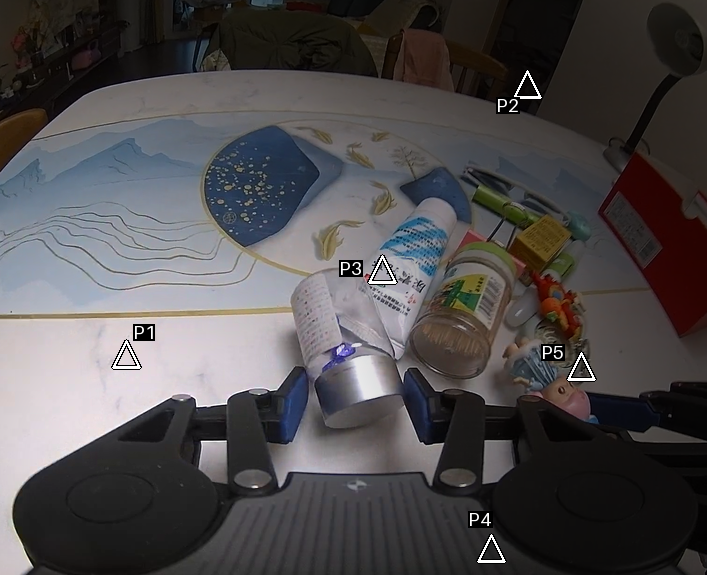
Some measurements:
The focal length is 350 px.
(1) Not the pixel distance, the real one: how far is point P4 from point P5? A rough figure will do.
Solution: 207 mm
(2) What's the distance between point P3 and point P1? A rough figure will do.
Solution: 162 mm
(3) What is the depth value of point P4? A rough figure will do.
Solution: 40 mm
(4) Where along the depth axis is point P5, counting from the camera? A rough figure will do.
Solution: 197 mm
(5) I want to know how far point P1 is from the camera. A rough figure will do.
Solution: 167 mm
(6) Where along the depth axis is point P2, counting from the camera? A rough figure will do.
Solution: 2794 mm
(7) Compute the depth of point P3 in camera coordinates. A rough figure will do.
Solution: 214 mm
